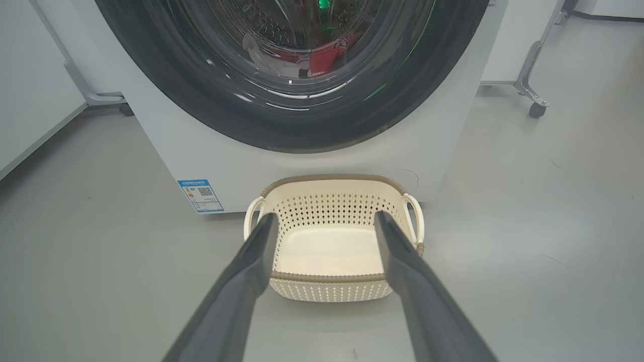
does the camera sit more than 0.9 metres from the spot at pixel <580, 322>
no
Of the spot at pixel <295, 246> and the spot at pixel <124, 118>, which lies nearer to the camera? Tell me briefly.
Closer: the spot at pixel <295, 246>
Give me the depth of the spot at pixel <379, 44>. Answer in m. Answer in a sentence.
I'd estimate 0.354 metres.
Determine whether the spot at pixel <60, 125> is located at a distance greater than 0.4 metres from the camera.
yes
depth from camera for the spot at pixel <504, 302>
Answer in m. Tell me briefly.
Looks like 0.457 metres.
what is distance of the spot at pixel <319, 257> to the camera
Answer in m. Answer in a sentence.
The depth is 0.528 metres.
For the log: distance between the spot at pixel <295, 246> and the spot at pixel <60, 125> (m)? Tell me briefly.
Looks like 1.039 metres.
